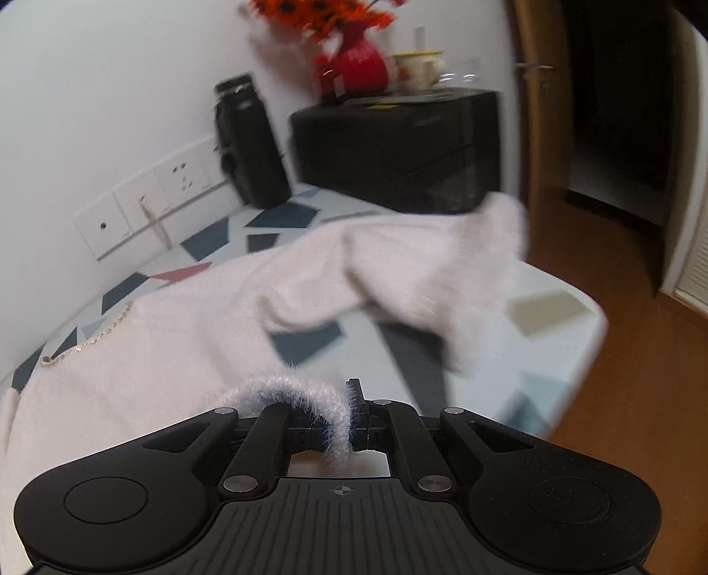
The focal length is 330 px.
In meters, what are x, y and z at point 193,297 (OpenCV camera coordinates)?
(-0.175, -0.014, 0.380)

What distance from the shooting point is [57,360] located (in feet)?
1.241

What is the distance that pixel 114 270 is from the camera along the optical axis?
50.1cm

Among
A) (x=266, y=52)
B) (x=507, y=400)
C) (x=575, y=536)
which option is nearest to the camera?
(x=575, y=536)

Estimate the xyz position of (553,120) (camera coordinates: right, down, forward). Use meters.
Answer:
(1.034, -0.903, 1.154)

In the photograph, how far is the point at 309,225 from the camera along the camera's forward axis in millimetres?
504

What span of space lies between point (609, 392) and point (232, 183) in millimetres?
1316

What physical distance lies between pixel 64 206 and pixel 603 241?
2207 mm

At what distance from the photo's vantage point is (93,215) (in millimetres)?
437

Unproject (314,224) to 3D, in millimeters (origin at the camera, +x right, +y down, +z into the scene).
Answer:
(-36, -132, 504)

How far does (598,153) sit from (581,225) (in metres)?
0.534

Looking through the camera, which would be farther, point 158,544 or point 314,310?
point 314,310

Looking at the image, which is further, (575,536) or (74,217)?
(74,217)

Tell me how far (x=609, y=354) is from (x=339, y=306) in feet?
4.044

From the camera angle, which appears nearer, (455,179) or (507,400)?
(507,400)

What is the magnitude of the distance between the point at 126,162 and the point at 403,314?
50.4cm

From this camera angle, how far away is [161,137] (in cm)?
45.7

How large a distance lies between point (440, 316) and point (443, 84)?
1.563 feet

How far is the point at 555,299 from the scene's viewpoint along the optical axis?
291mm

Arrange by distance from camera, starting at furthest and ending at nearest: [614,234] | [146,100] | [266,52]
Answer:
1. [614,234]
2. [266,52]
3. [146,100]

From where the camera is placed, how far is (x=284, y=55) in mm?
512

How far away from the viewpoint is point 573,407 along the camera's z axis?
0.882 metres

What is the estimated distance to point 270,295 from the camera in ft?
1.135
